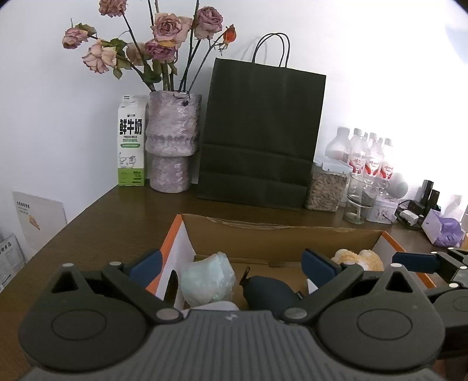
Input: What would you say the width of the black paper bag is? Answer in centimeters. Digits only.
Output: 25.2
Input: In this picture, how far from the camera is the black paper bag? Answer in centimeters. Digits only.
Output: 44.9
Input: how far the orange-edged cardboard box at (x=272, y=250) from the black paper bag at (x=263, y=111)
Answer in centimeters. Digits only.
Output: 29.8
